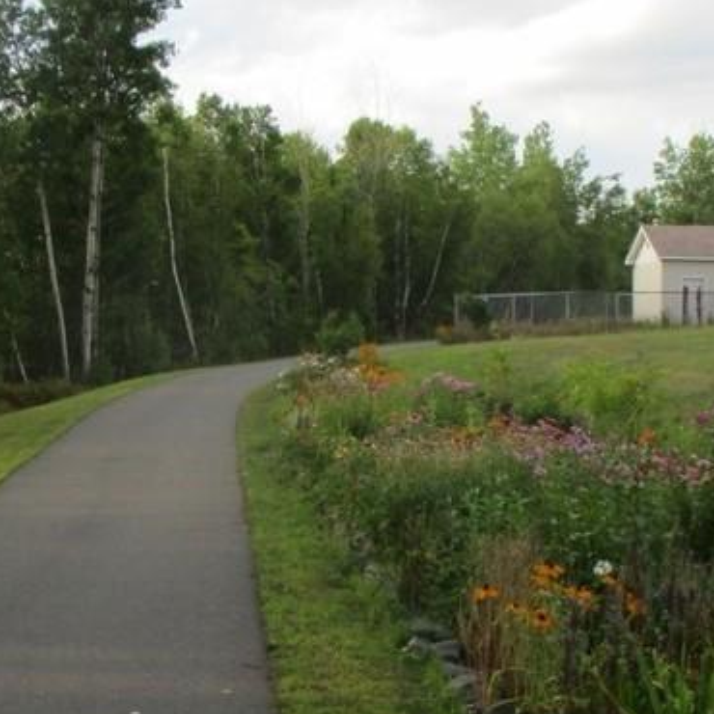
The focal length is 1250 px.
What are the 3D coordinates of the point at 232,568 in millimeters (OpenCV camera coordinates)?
(-973, 1652, 9659)

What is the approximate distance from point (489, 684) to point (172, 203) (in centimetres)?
5505

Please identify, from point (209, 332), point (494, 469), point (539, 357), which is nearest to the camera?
point (494, 469)

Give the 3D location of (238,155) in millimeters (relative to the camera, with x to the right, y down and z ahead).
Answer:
(-6133, -10328, 64825)

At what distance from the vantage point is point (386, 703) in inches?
241

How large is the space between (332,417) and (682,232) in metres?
44.9

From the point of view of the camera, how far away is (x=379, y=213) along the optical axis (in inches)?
2811

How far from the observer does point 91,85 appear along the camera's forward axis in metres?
46.1

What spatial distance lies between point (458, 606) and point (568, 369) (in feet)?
26.8

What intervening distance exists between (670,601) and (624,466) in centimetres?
197

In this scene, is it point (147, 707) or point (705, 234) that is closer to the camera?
point (147, 707)

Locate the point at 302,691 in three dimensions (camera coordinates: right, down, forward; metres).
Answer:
(-0.28, 1.72, 6.31)

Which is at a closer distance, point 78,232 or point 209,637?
point 209,637

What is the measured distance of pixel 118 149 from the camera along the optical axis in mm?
47627

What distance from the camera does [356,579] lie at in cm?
891

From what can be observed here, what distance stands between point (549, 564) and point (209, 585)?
343 cm

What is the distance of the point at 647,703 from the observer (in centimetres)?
475

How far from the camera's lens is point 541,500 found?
7703mm

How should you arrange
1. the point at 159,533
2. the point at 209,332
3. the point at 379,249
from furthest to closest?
1. the point at 379,249
2. the point at 209,332
3. the point at 159,533

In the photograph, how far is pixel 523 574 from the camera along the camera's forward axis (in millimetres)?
6134

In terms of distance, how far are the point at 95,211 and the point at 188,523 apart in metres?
34.4

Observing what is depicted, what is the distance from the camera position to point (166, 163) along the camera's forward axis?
58290 mm

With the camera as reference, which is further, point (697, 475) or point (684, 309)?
point (684, 309)
